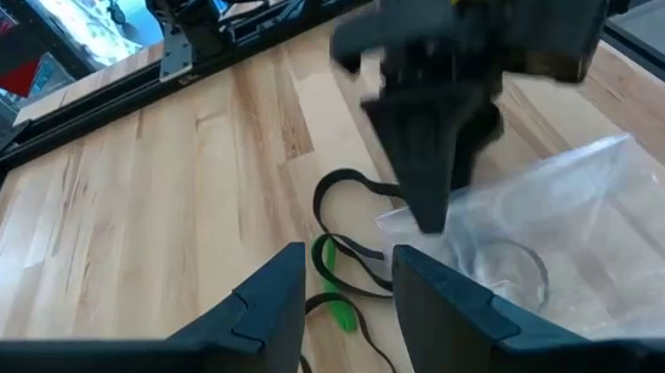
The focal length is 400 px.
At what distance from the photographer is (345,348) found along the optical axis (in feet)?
0.865

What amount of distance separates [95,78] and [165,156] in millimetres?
327

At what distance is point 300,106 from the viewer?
1.437 feet

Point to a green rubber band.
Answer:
(342, 314)

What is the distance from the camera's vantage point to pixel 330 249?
1.021ft

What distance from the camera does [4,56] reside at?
1523 mm

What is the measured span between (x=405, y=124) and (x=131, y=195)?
353 millimetres

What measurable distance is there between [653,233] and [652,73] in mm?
150

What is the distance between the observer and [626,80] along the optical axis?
0.325m

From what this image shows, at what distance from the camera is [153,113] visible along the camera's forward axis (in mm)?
530

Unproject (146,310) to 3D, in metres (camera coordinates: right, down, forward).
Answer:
(-0.163, 0.108, 0.333)

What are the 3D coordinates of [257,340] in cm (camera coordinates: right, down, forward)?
(-1.1, 2.3, 5.7)

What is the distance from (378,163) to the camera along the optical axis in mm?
353

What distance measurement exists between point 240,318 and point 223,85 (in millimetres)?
497

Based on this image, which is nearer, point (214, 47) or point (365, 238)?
point (365, 238)

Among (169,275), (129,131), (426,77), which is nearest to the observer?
(426,77)

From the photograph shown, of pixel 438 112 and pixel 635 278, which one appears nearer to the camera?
pixel 438 112

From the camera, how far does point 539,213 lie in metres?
0.281
